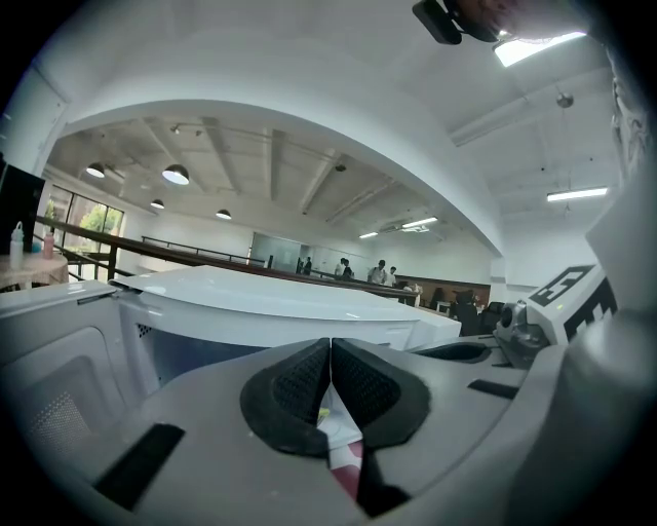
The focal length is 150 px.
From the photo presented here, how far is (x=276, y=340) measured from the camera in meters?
0.125

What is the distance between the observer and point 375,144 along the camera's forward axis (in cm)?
120.3

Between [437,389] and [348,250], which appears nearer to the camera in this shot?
[437,389]

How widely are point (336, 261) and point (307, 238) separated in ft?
4.208

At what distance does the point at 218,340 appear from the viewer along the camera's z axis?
0.347 feet

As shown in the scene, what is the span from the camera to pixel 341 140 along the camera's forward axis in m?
1.130

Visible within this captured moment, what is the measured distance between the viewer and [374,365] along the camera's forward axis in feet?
0.218

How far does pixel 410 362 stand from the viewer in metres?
0.061

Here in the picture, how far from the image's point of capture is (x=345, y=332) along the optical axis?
151mm

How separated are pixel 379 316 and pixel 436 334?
0.087 metres

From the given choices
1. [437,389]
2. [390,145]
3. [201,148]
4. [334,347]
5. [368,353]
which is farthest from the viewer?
[201,148]

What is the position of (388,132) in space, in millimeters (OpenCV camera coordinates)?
(610, -1340, 1265)

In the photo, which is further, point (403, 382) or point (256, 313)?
point (256, 313)

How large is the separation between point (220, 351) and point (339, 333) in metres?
0.113

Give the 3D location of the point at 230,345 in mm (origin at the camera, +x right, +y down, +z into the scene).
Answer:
(-84, 72, 110)

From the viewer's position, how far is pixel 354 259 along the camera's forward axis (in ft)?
17.415

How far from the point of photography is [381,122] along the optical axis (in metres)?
1.224

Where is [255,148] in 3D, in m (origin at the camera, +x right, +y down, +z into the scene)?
(-1.736, -2.665, 2.958)

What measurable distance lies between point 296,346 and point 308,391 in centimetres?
2.8

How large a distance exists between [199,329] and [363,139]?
5.282 feet

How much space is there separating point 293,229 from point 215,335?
5439 millimetres

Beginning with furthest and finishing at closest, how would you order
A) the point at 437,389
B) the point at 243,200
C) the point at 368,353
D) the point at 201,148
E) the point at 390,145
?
the point at 243,200 → the point at 201,148 → the point at 390,145 → the point at 368,353 → the point at 437,389

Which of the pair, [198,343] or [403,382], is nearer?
[403,382]
